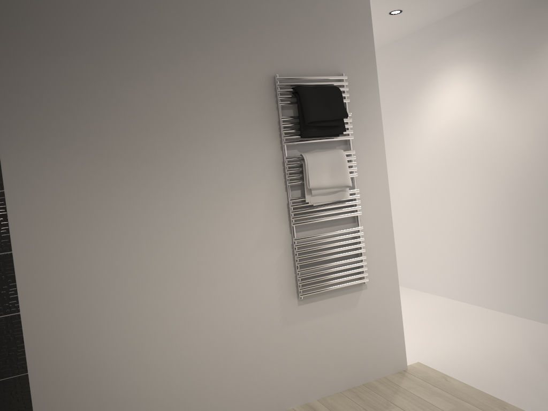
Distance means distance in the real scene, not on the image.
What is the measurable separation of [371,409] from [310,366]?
40 cm

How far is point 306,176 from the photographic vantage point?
2.68m

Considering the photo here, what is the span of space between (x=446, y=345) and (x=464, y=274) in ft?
3.49

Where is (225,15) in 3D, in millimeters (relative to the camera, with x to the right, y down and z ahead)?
(-267, -948, 2583)

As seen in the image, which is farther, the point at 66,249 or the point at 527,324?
the point at 527,324

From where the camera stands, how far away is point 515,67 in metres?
3.56

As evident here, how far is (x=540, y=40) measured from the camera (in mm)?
3357

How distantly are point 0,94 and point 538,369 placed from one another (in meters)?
3.29

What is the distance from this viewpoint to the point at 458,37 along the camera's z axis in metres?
4.01

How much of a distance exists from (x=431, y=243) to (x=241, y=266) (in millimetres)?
2621

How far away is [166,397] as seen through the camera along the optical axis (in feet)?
7.95

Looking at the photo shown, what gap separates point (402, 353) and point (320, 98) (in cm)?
170

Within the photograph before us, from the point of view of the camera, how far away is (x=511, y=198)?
3718mm

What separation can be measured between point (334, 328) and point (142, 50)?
6.24 ft

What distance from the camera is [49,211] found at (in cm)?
221

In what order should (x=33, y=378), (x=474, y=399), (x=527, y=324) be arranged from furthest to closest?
1. (x=527, y=324)
2. (x=474, y=399)
3. (x=33, y=378)

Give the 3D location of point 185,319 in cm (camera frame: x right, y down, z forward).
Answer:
(-46, 67, 247)

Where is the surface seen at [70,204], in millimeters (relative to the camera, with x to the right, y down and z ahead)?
(-964, 70, 2252)

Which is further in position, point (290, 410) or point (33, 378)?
point (290, 410)

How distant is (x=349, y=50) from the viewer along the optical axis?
291cm

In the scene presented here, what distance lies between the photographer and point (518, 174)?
3.64m

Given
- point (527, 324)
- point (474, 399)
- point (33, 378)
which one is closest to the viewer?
point (33, 378)

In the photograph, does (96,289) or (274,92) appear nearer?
(96,289)
